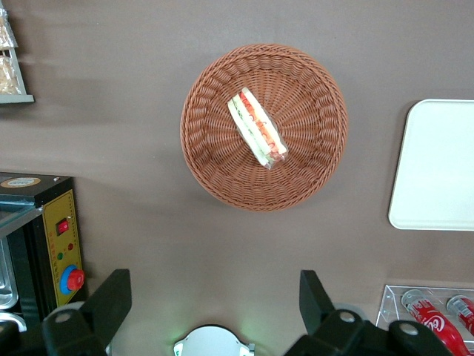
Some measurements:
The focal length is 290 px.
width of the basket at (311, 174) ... 288 mm.
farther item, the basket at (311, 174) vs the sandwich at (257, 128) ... The basket.
